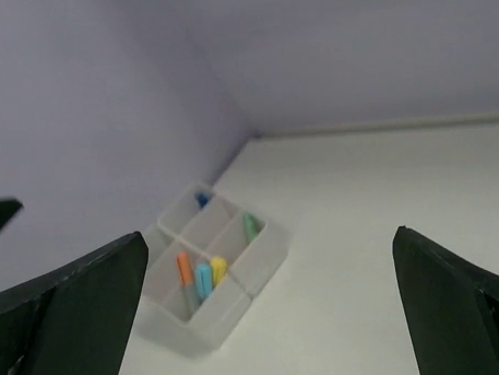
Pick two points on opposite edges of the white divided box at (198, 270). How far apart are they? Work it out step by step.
True span ≈ 19.7 cm
Opposite edges: (145, 231), (248, 307)
Span in pixels = √((248 − 145)² + (307 − 231)²) = 128 px
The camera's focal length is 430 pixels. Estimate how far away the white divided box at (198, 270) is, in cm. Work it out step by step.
Distance from the camera = focal length × true span ÷ span in pixels = 430 × 19.7 ÷ 128 = 66.2 cm
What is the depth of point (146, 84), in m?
0.861
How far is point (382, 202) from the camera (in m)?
0.649
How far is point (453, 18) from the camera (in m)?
0.608
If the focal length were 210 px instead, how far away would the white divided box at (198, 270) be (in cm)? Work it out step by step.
Distance from the camera = focal length × true span ÷ span in pixels = 210 × 19.7 ÷ 128 = 32.3 cm
